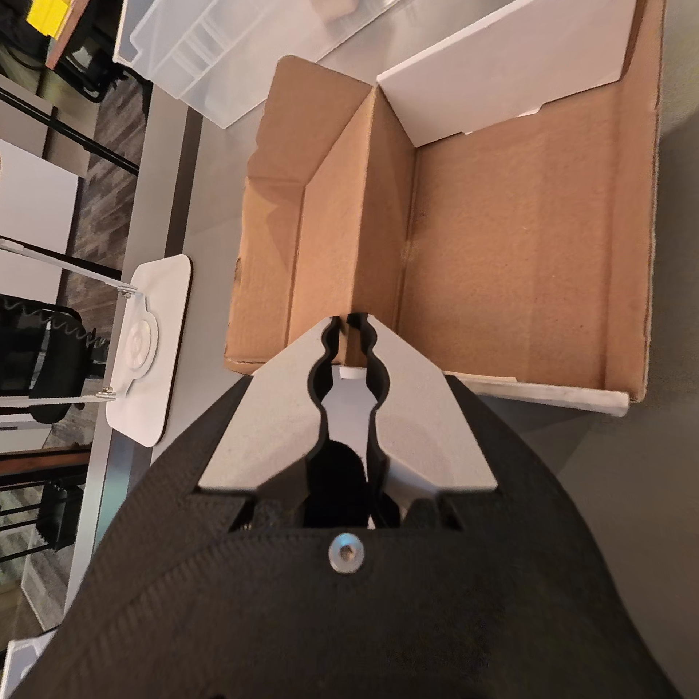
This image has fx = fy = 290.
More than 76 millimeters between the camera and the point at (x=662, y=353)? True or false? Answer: True
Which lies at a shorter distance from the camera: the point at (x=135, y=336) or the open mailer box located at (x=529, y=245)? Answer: The open mailer box located at (x=529, y=245)
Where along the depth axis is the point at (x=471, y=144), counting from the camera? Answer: 17.2 centimeters
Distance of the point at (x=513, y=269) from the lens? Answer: 15.1 centimeters
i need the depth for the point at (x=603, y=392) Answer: 8.7 centimeters
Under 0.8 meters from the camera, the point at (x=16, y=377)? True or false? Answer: False
